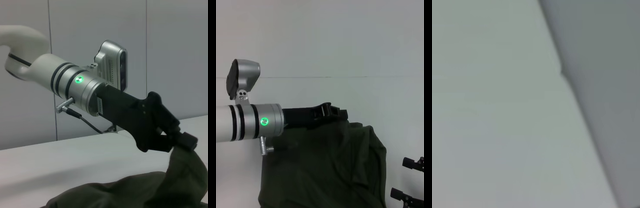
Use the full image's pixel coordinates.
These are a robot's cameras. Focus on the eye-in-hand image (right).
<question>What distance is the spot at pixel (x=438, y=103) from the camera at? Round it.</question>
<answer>44 cm</answer>
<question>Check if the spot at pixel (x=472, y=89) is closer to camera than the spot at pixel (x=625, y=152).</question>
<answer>yes</answer>
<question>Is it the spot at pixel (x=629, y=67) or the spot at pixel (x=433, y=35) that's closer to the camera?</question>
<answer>the spot at pixel (x=433, y=35)</answer>
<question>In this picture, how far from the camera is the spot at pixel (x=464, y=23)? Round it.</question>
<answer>56 cm</answer>
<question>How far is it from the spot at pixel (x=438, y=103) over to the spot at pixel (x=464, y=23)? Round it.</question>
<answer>13 cm</answer>
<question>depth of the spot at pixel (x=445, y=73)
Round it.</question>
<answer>48 cm</answer>
